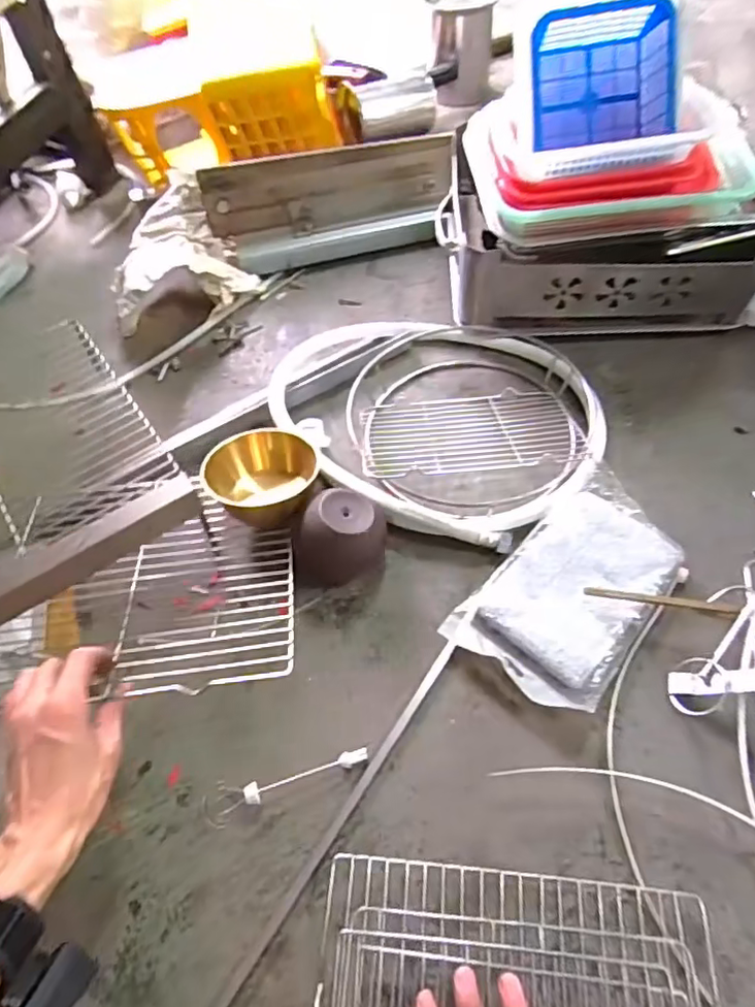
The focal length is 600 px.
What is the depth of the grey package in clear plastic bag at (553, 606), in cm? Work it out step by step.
Edge pixels: (620, 482), (460, 648)
Physical size: about 23.5 cm
Apparent size = sqrt((620 - 460)^2 + (648 - 482)^2) = 231 px
Depth = focal length * physical size / apparent size = 600 * 23.5 / 231 = 61.0 cm
